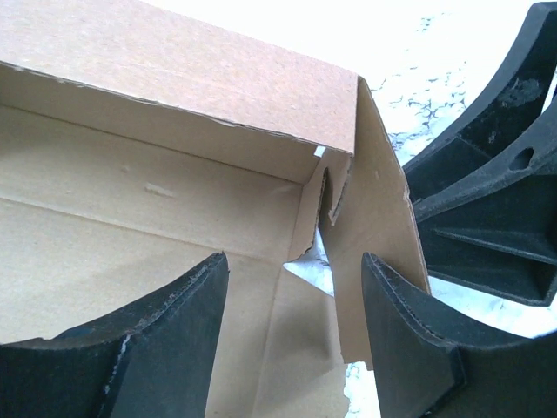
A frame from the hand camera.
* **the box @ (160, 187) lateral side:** left
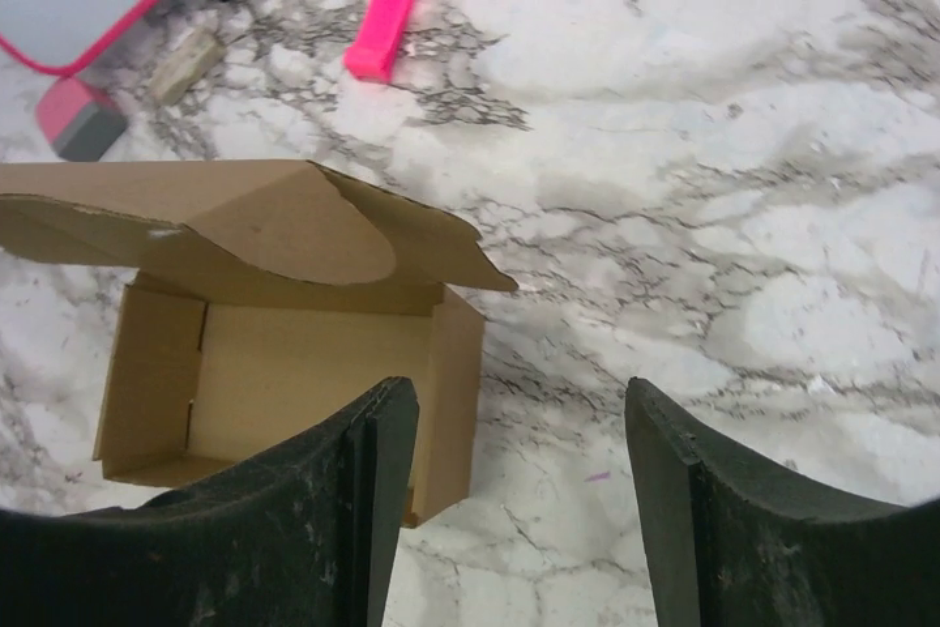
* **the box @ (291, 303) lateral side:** left
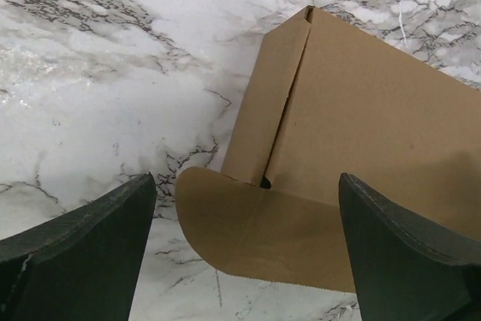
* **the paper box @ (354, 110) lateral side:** right
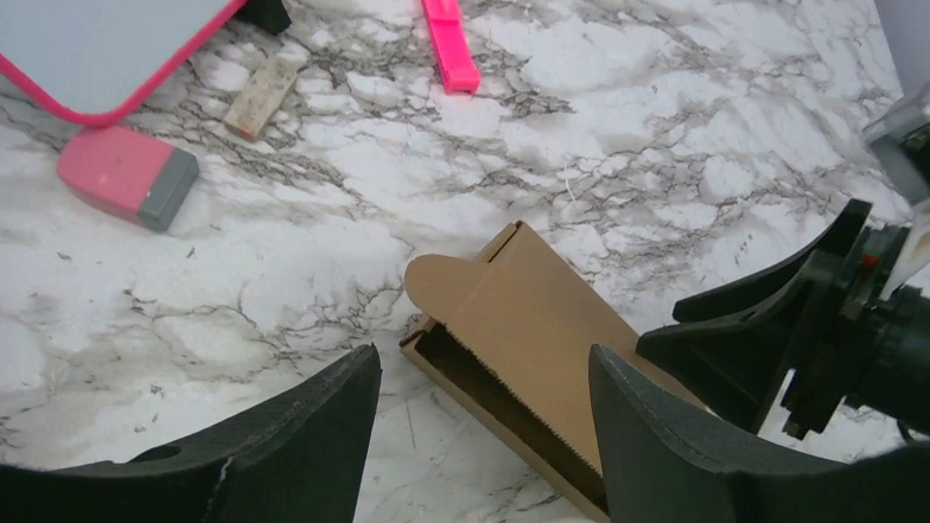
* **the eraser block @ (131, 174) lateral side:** left
